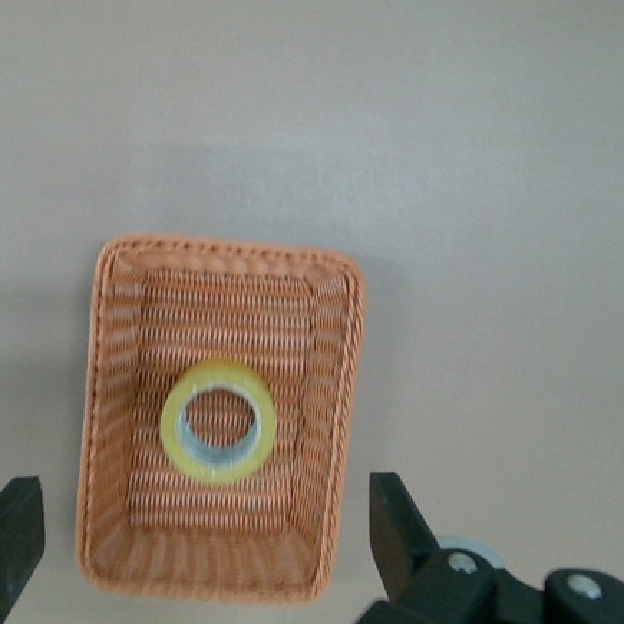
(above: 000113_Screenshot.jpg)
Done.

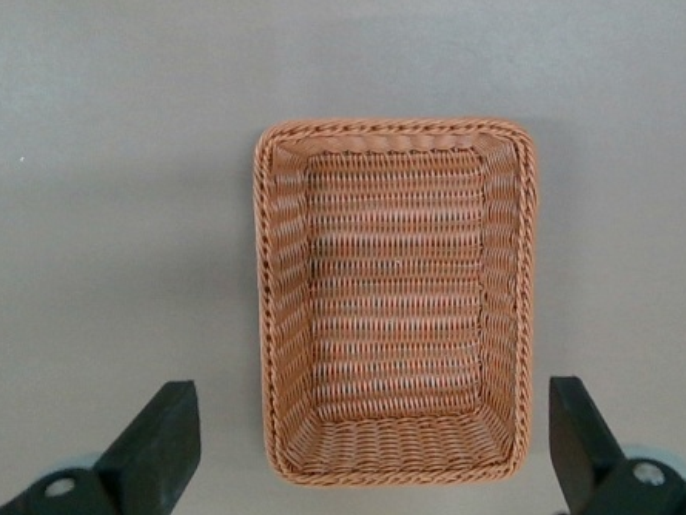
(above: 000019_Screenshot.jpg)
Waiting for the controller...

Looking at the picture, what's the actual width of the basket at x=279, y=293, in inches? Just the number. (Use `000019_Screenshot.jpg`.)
9.3
